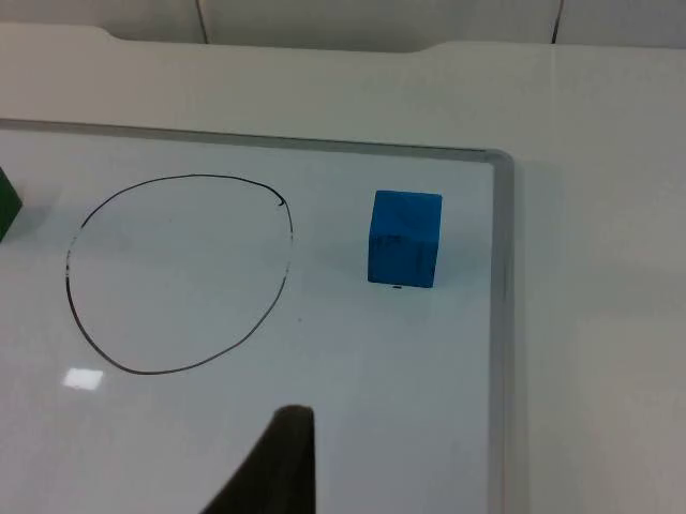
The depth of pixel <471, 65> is 68.2 centimetres.
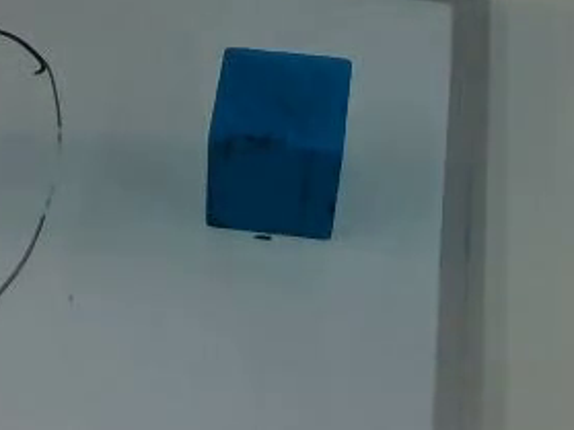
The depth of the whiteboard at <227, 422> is 42.5 centimetres.
